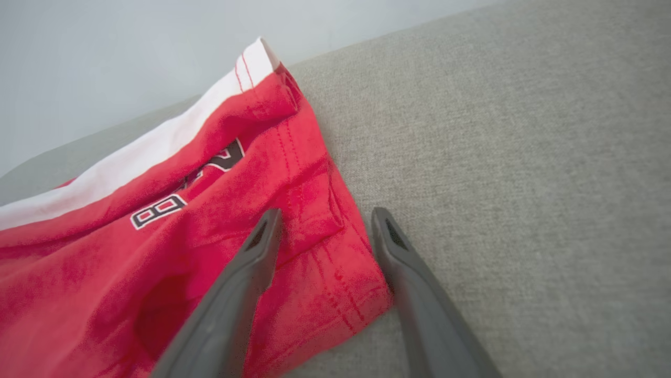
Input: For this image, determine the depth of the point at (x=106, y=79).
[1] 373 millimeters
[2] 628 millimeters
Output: [1]
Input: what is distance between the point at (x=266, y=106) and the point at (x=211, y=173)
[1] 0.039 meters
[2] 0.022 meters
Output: [1]
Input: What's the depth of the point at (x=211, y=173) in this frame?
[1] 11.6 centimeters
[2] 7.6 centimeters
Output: [1]
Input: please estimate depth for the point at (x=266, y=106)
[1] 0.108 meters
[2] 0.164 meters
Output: [1]
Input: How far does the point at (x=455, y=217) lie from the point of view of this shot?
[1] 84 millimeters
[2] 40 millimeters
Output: [1]
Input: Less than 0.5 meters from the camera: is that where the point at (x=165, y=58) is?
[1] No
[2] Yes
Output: [2]
